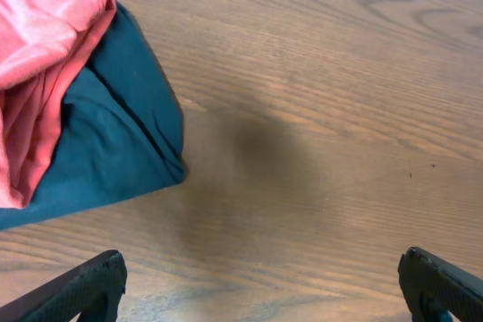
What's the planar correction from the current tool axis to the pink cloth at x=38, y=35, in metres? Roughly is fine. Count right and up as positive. [-0.18, 0.06]
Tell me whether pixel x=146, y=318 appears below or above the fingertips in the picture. below
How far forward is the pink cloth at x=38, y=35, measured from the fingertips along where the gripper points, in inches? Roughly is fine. 7
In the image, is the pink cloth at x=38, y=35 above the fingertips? yes
